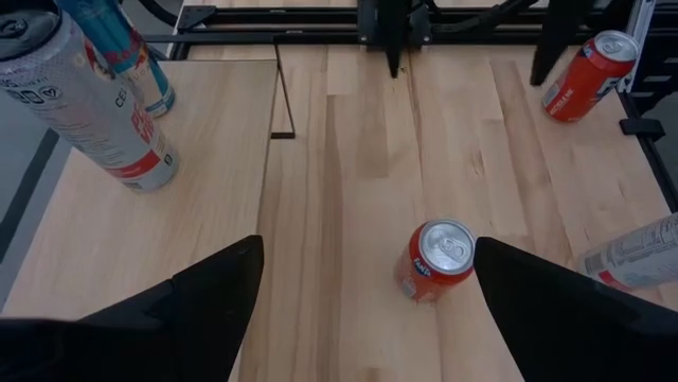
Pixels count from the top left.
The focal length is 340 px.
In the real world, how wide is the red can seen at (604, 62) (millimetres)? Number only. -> 66
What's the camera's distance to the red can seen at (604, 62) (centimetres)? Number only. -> 43.1
